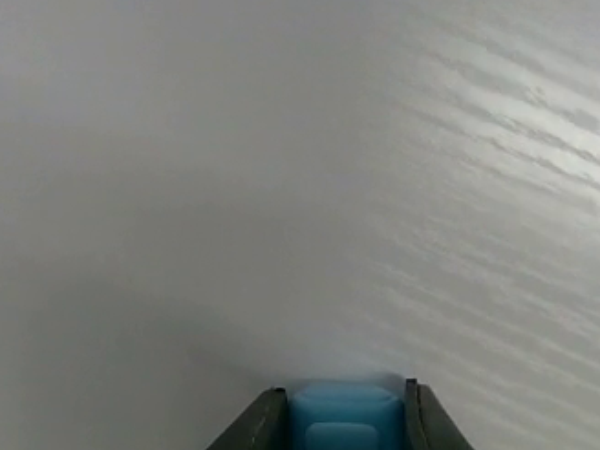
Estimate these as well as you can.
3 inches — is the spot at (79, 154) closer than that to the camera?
No.
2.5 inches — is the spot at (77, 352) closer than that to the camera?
No.
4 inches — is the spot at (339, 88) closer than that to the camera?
No.
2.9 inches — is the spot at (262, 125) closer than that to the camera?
No.
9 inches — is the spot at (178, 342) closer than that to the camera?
Yes.
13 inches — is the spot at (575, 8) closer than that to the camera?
Yes.
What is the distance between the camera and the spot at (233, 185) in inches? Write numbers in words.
Six inches.
